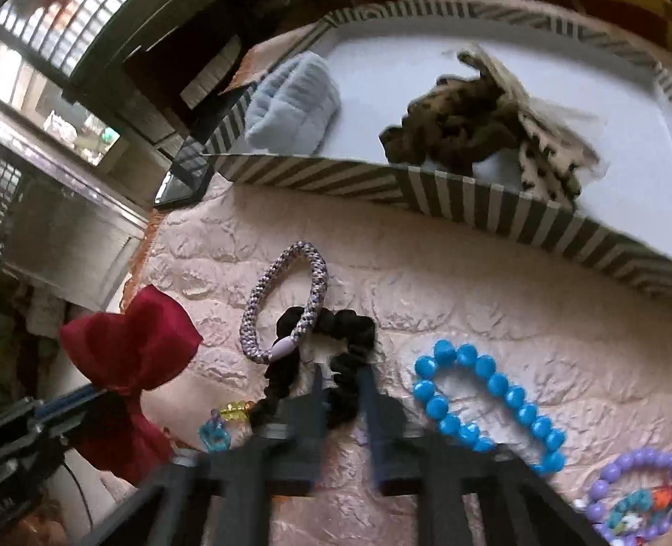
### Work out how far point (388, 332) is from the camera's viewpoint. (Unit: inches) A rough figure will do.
5 in

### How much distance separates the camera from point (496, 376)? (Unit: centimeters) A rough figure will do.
10 cm

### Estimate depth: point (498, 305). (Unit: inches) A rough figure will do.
4 in

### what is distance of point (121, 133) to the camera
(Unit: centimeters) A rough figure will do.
86 cm

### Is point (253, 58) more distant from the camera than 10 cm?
Yes

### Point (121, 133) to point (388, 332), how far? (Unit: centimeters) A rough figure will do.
129 cm

